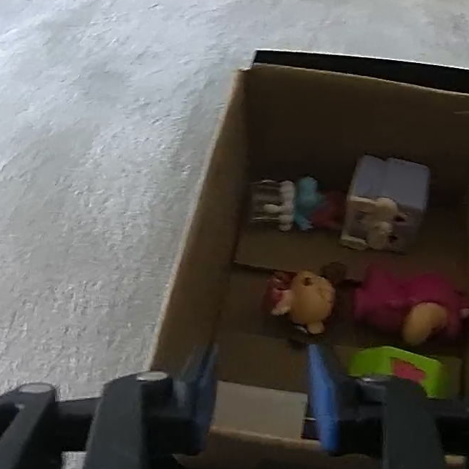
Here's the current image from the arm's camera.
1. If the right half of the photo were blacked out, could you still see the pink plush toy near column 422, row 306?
no
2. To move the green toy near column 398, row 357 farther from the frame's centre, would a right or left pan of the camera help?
left
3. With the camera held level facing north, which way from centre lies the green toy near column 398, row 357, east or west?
east
